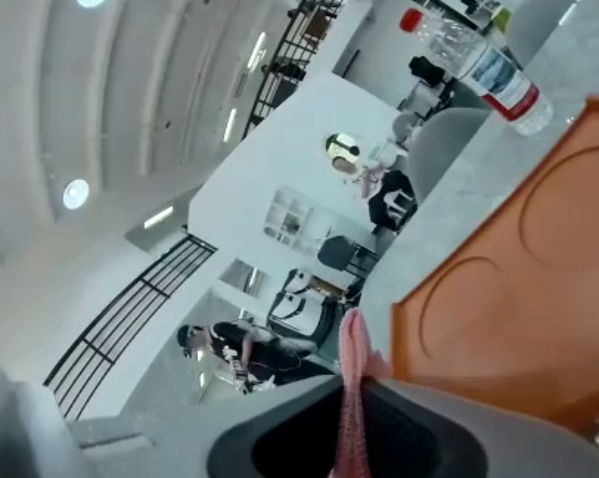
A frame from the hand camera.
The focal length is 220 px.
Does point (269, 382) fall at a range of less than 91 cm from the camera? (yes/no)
No.
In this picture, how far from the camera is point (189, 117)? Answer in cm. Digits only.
564.9
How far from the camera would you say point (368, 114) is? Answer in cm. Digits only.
288.8
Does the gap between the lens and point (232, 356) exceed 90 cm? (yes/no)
Yes.
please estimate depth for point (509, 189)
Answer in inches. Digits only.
7.9
